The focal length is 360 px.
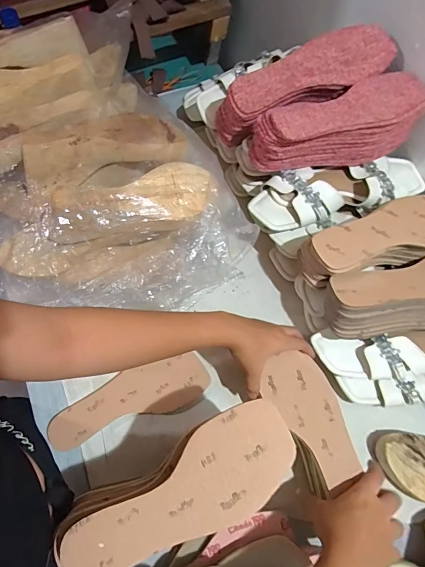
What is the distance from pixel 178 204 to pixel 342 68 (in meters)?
0.362

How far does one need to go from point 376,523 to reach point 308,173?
46.7cm

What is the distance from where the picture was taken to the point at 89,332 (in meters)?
0.343

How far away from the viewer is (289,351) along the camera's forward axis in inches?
20.35

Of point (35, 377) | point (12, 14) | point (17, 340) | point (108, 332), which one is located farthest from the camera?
point (12, 14)

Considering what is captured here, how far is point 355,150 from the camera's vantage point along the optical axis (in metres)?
0.583

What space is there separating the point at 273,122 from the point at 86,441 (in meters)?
0.515

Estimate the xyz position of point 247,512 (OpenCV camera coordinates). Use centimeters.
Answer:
(2.6, 20.8, 33.7)

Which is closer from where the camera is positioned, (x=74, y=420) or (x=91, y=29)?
(x=74, y=420)

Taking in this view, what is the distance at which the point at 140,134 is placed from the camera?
0.439m

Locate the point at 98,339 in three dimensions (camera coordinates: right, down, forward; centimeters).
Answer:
(-12.0, 5.8, 35.0)

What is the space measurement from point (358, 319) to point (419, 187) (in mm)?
278

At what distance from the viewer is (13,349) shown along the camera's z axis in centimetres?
26.5

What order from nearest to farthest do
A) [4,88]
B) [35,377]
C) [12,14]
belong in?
[35,377] < [4,88] < [12,14]

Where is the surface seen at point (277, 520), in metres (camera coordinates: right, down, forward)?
(0.072, 0.294, 0.469)

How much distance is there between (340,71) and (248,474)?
1.875ft

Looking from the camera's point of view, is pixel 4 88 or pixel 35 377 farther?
pixel 4 88

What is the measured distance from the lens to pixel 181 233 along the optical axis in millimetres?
507

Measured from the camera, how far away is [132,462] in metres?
0.483

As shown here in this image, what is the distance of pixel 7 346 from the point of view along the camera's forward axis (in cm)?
25.9

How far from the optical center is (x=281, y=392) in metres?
0.497

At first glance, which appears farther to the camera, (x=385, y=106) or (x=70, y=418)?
(x=385, y=106)

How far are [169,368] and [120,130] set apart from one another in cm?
33.9
